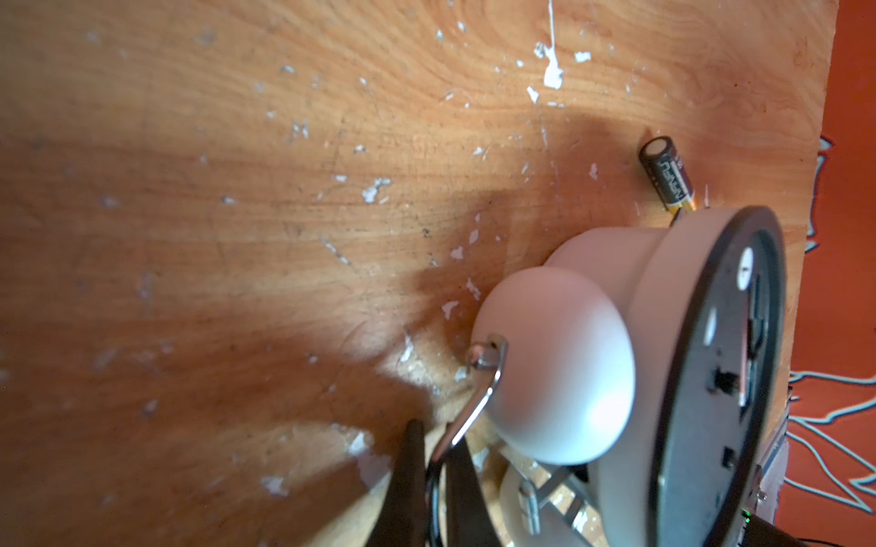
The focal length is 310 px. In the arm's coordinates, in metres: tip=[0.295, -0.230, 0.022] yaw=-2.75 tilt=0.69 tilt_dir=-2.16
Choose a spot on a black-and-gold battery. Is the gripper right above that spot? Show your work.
Black-and-gold battery: pixel (658, 154)
Going straight down, the gripper lands at: (433, 427)
Offset right in the image ≈ 0.121 m
Offset up in the image ≈ 0.095 m
Image right, in the arm's axes = (cos(yaw), sin(yaw)) = (cos(-2.75), sin(-2.75)) = (-0.924, -0.382)
Image up, in the arm's axes = (-sin(yaw), cos(yaw)) = (0.382, -0.924)
Move = offset right × image right + offset up × image up = 0.121 × (-0.924, -0.382) + 0.095 × (0.382, -0.924) = (-0.076, -0.134) m
New position = tip + move = (0.295, -0.230) + (-0.076, -0.134) = (0.219, -0.364) m
Length of the move = √((-0.076)² + (-0.134)²) = 0.154 m
Lined up (within 0.02 m)? 0.154 ≥ 0.02, so no
